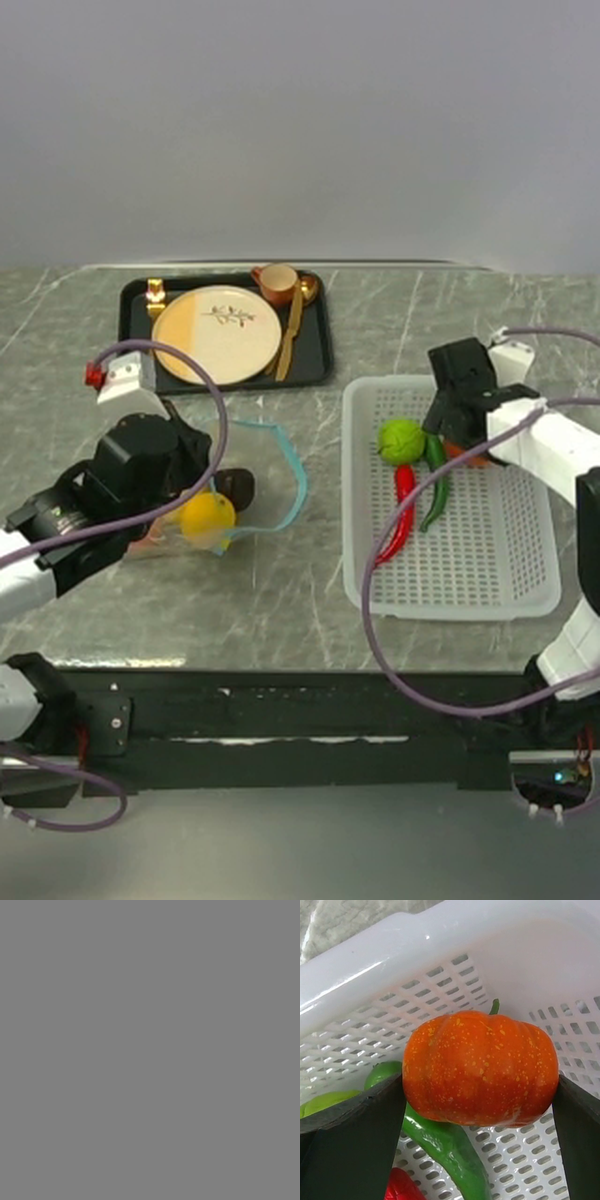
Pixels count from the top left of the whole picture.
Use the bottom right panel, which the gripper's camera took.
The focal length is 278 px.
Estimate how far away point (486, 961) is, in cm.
10.4
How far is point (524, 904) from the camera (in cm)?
8.3
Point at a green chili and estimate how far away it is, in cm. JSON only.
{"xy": [455, 1155], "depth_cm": 17.2}
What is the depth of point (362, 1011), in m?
0.100
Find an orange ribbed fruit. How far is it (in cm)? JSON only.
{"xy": [479, 1065], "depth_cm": 10.5}
